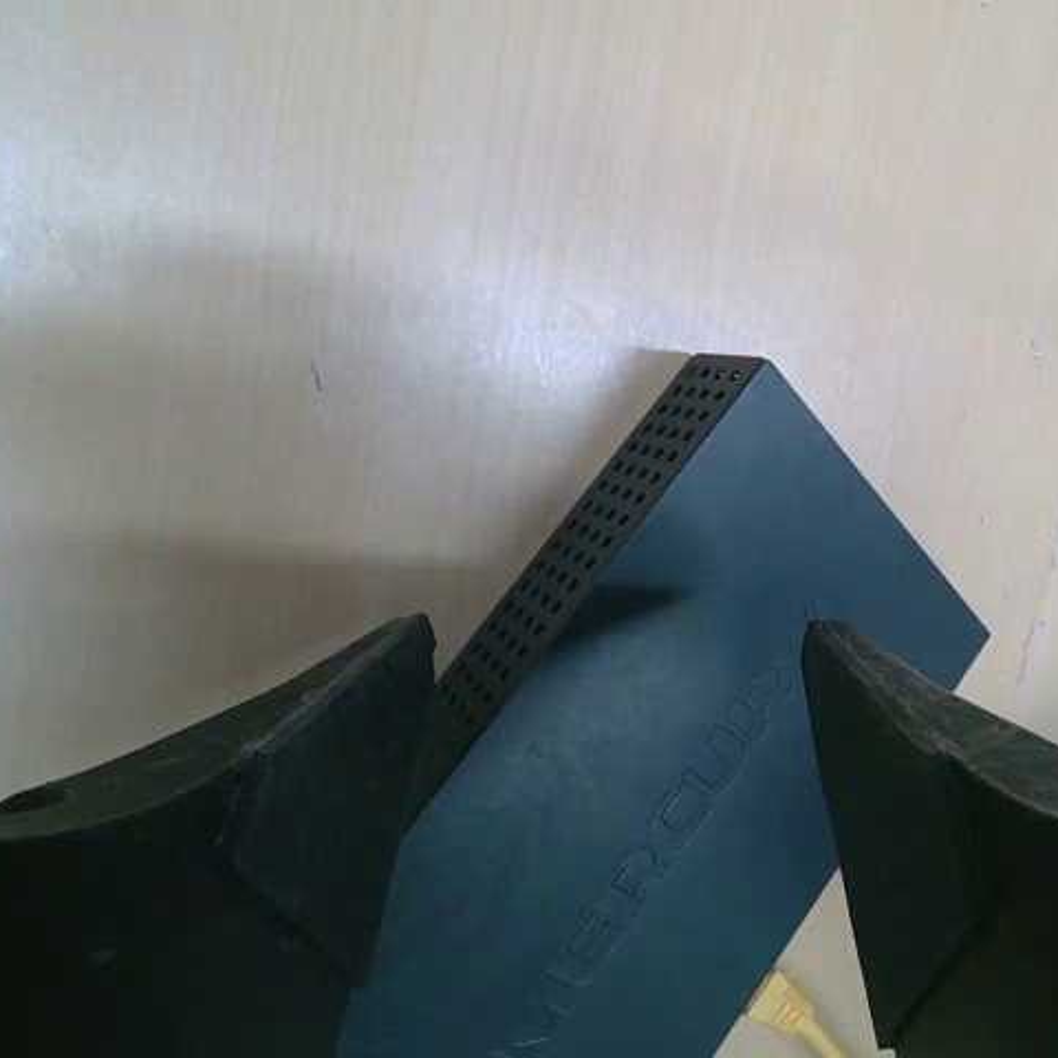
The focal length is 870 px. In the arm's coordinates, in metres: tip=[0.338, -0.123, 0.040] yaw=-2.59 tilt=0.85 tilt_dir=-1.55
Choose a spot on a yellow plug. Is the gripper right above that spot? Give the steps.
Yellow plug: at (781, 1003)
Where the gripper would land: (604, 627)
Error right in the image ≈ 0.054 m
Error up in the image ≈ -0.108 m
Image right, in the arm's axes = (cos(yaw), sin(yaw)) = (cos(-2.59), sin(-2.59)) = (-0.852, -0.524)
Image up, in the arm's axes = (-sin(yaw), cos(yaw)) = (0.524, -0.852)
Move = error right × image right + error up × image up = 0.054 × (-0.852, -0.524) + (-0.108) × (0.524, -0.852) = (-0.103, 0.064) m
New position = tip + move = (0.338, -0.123) + (-0.103, 0.064) = (0.235, -0.059) m
Length of the move = √((-0.103)² + 0.064²) = 0.121 m
Lined up (within 0.02 m)? 0.121 ≥ 0.02, so no
